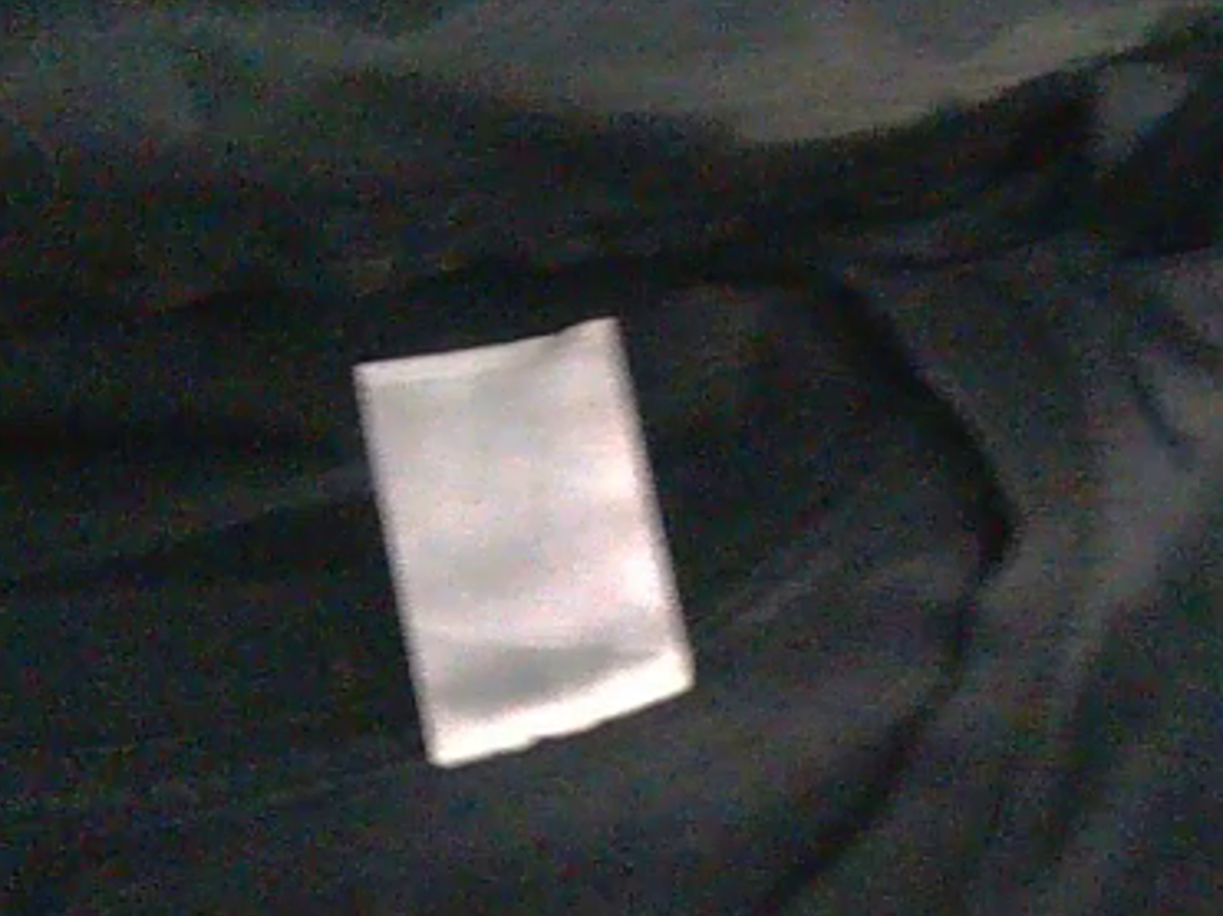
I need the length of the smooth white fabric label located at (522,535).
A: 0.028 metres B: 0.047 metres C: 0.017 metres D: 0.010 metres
B
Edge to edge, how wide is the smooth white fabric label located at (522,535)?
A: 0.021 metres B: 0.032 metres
B
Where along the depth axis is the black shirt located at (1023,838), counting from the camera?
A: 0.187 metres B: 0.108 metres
A
